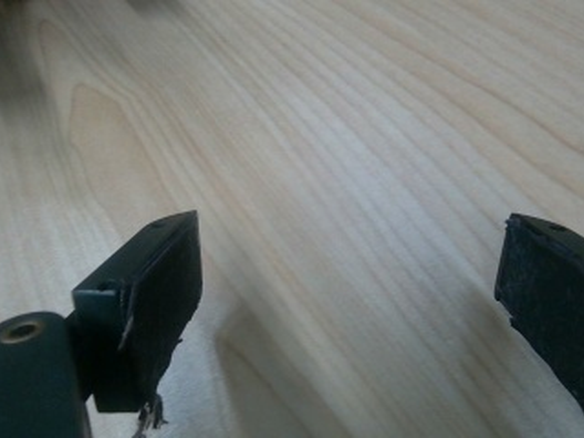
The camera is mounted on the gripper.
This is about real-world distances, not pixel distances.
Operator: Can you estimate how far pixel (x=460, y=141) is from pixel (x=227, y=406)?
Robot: 4.3 inches
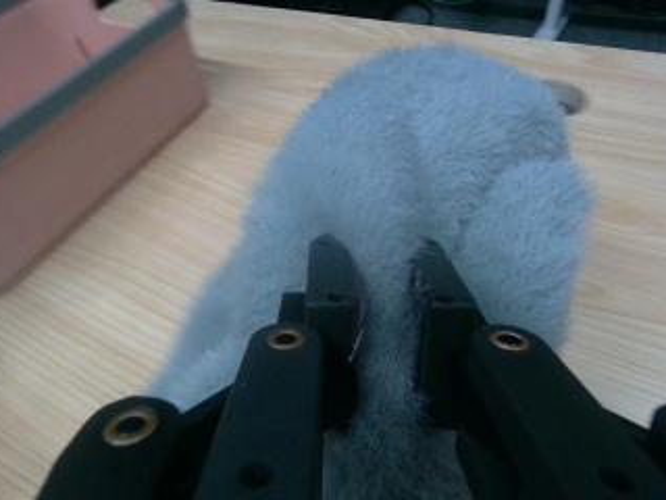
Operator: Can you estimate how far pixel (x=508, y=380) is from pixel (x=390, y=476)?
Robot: 1.4 inches
